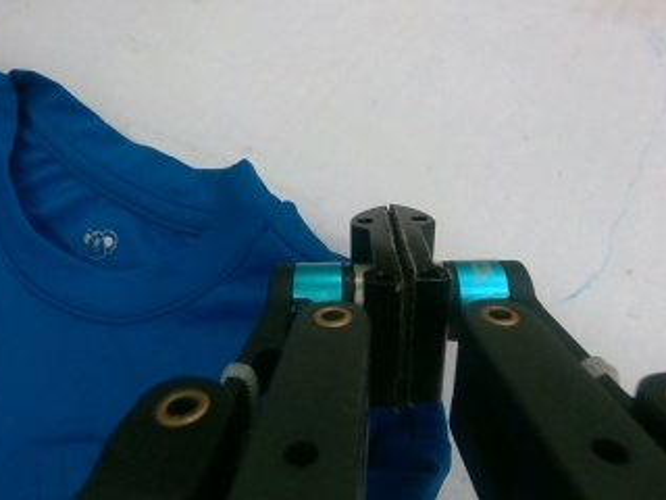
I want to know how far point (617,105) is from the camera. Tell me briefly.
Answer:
Seen from the camera, point (617,105) lies at a depth of 19.4 centimetres.
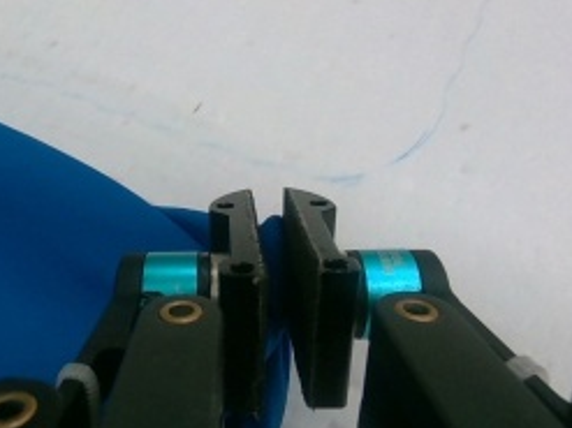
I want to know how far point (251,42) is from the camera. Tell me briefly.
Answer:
Seen from the camera, point (251,42) lies at a depth of 19.1 centimetres.
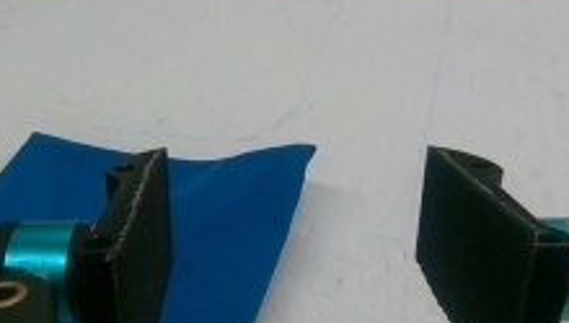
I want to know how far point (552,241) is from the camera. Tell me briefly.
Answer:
Seen from the camera, point (552,241) lies at a depth of 7.9 centimetres.
